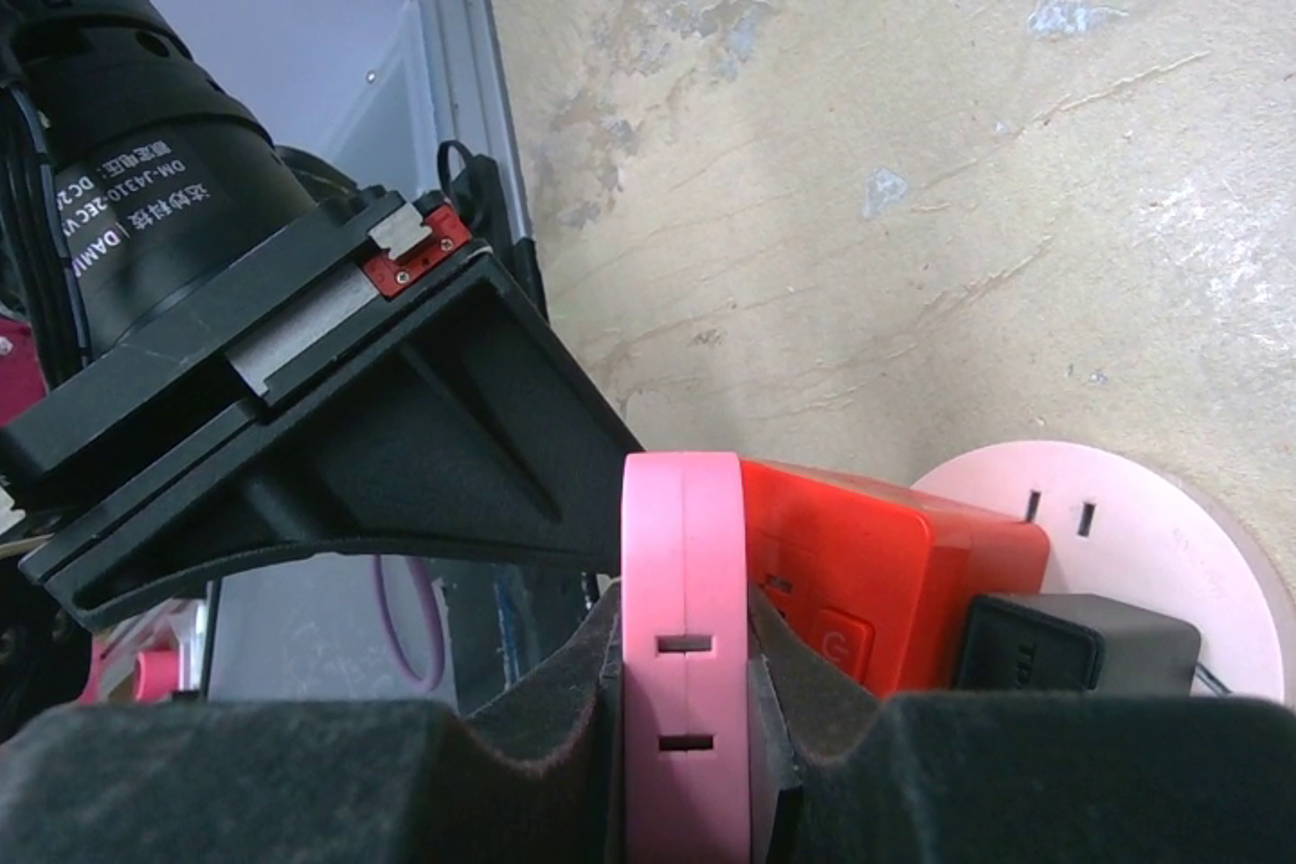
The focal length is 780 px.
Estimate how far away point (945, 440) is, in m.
0.24
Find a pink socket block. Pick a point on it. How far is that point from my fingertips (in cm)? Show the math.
Where the fingertips would meet: pixel (688, 581), depth ≈ 14.8 cm
Pink socket block: pixel (681, 499), depth ≈ 10.5 cm
Forward = object depth - fingertip depth = 10.5 - 14.8 = -4.3 cm
Right of the fingertips ≈ 0.0 cm
Down from the fingertips ≈ -1.9 cm
Distance = sqrt(forward^2 + right^2 + down^2) = sqrt((-4.3)^2 + 0.0^2 + (-1.9)^2) = 4.7 cm
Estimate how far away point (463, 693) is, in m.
0.39
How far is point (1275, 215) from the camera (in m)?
0.19
